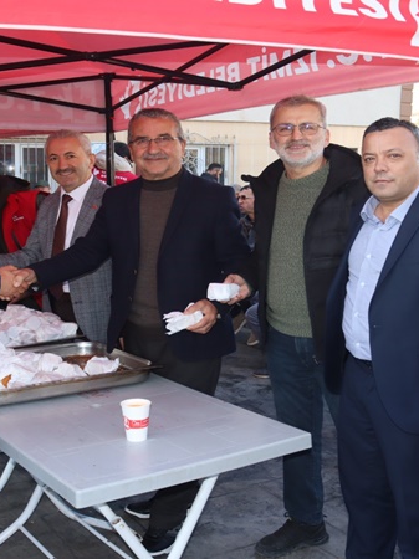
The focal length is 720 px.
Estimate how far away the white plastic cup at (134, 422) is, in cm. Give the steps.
Edge pixels: (135, 398), (135, 442)
Real size: about 13.3 cm
Size in the image = 442 - 398 = 44 px
Depth = focal length * real size / size in the image = 720 * 13.3 / 44 = 217.6 cm
